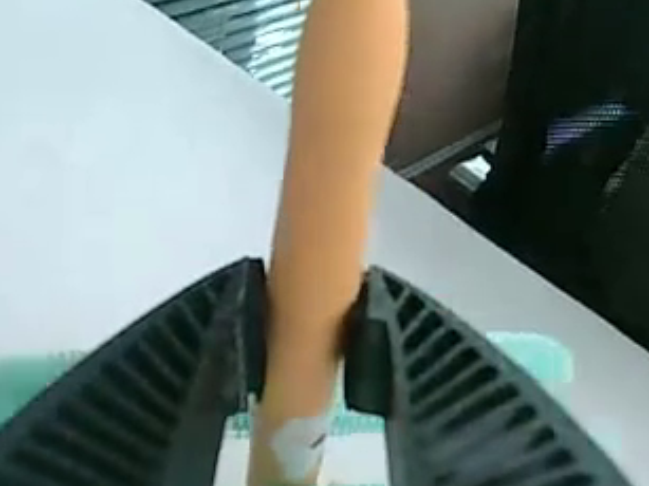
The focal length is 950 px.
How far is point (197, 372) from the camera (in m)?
0.11
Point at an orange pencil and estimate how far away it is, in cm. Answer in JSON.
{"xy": [351, 49], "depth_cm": 11.9}
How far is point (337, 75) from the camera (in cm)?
12.0
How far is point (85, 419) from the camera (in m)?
0.10
